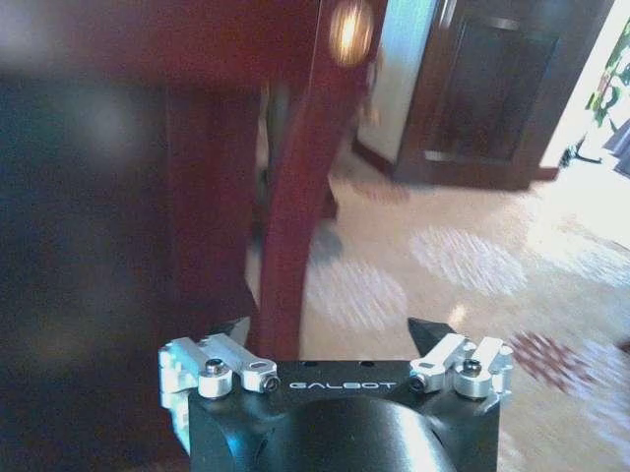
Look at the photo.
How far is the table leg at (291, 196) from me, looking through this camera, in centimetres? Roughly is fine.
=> ~49 cm.
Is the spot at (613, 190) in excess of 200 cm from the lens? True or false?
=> True.
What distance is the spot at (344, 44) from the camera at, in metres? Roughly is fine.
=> ~0.36 m.
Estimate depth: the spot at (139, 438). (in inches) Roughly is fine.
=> ~26 in.
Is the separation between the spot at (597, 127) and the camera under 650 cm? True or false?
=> True.
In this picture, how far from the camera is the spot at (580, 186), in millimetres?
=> ~2502 mm.
